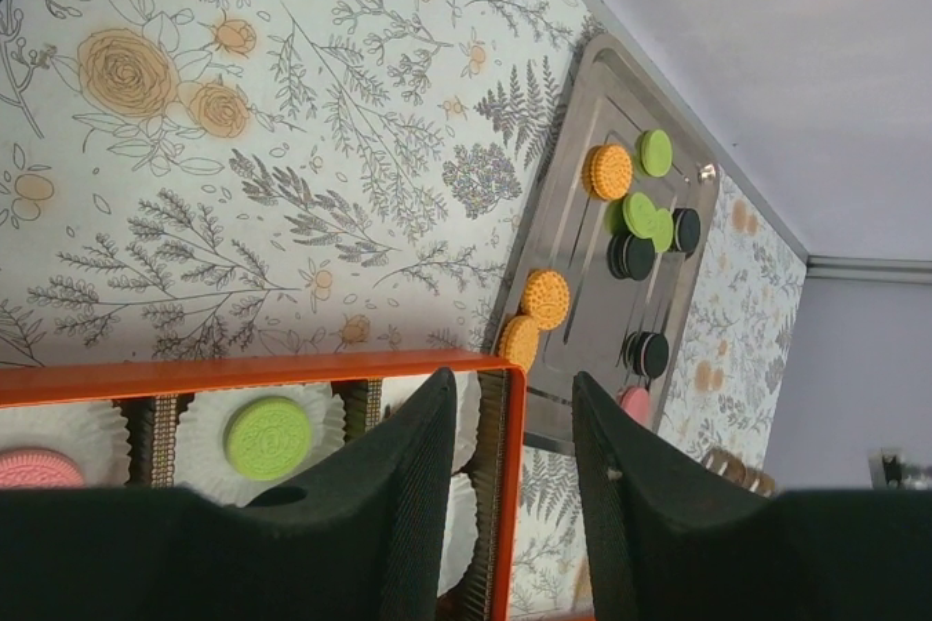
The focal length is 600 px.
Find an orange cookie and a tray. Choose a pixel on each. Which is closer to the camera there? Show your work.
Orange cookie: at (548, 290), depth ~ 47.2 cm
Tray: at (621, 106), depth ~ 52.9 cm
Compare the depths: 47.2 < 52.9
Answer: orange cookie
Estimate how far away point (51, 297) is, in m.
0.259
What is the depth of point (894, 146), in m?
0.605
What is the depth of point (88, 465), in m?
0.267
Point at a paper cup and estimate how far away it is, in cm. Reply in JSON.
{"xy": [206, 472], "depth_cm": 30.4}
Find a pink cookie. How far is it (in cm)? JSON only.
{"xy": [28, 468], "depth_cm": 24.9}
